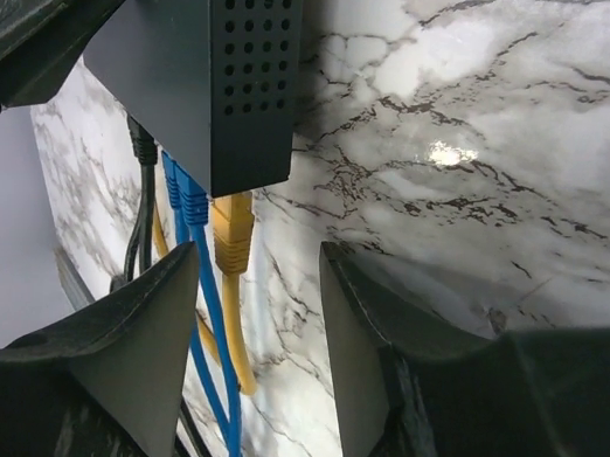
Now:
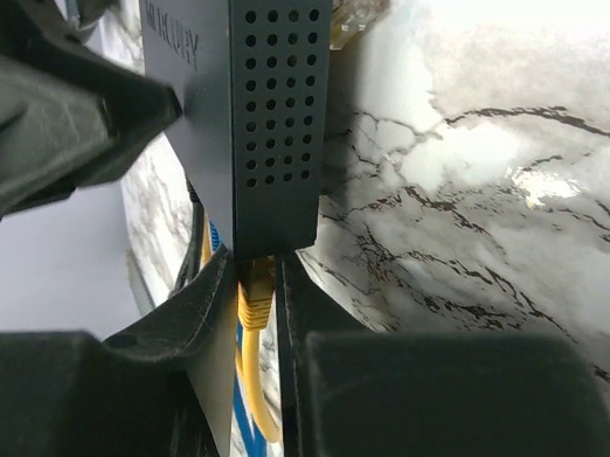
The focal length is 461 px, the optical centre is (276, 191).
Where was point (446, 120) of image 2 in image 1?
[421, 23]
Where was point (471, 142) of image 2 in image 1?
[447, 38]
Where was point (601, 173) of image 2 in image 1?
[575, 40]
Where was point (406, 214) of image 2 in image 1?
[381, 126]
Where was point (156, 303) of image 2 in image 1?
[95, 296]
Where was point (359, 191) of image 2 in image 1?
[330, 114]
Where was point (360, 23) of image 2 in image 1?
out of view
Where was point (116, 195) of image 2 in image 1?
[40, 190]
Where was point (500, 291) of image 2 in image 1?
[482, 177]
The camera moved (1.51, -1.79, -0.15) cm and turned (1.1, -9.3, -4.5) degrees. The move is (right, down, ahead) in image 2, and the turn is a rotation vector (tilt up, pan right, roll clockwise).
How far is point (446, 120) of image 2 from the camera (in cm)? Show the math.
In image 1: (421, 23)
Lens distortion: small
Corrected for the turn = (421, 23) rotated by (-1.1, 9.3, 4.5) degrees = (521, 37)
Shift in y = 37 − 120 = -83 px
Pixels from centre = 37 − 191 = -154 px
Depth = (focal length × move down − pixels from centre × move ahead) / shift = (461 × (-1.79) − (-154) × (-0.15)) / (-83) = (-825.19 − 23.1) / (-83) = -848.29 / (-83) = 10.2 cm
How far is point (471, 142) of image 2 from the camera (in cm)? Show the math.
In image 1: (447, 38)
Lens distortion: small
Corrected for the turn = (447, 38) rotated by (-1.1, 9.3, 4.5) degrees = (549, 54)
Shift in y = 54 − 142 = -88 px
Pixels from centre = 54 − 191 = -137 px
Depth = (focal length × move down − pixels from centre × move ahead) / shift = (461 × (-1.79) − (-137) × (-0.15)) / (-88) = (-825.19 − 20.55) / (-88) = -845.74 / (-88) = 9.6 cm
